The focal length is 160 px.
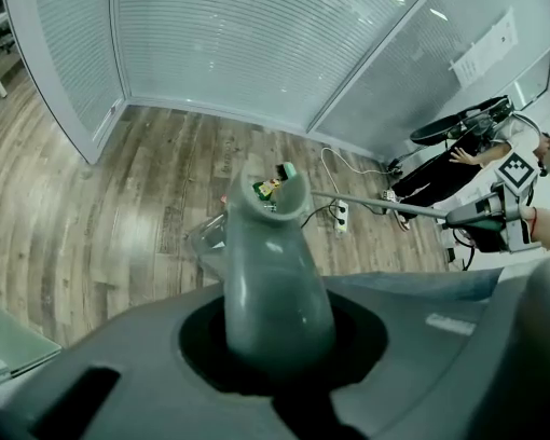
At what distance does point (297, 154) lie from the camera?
1.035m

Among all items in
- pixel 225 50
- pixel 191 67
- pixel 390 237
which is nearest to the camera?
pixel 225 50

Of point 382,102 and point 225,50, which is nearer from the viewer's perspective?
point 225,50

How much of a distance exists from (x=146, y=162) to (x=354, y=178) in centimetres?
140.8

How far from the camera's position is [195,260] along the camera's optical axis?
63.5 centimetres

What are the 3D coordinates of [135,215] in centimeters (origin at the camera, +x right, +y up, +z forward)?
(-59.7, 0.3, 56.9)

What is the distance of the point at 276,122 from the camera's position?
990mm

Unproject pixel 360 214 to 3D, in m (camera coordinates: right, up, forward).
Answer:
(0.625, 0.032, 1.114)

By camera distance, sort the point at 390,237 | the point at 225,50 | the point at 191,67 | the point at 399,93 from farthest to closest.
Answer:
the point at 390,237
the point at 399,93
the point at 191,67
the point at 225,50

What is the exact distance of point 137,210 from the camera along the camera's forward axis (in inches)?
22.70

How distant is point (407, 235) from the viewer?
1317mm

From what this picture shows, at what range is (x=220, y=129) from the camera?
0.852m

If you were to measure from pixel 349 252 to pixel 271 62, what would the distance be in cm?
117.6

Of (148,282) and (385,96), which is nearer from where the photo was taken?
(148,282)

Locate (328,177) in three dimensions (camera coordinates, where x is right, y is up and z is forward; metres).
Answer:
(0.379, 0.295, 1.090)

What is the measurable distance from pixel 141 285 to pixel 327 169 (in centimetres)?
124.7

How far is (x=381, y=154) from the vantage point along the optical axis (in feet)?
4.778

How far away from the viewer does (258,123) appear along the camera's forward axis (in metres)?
0.974

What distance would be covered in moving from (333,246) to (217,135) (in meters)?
0.946

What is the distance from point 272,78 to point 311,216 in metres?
0.821

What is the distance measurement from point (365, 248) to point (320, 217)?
1.328ft

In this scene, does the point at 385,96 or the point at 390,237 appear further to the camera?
the point at 390,237

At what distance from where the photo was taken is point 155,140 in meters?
0.676
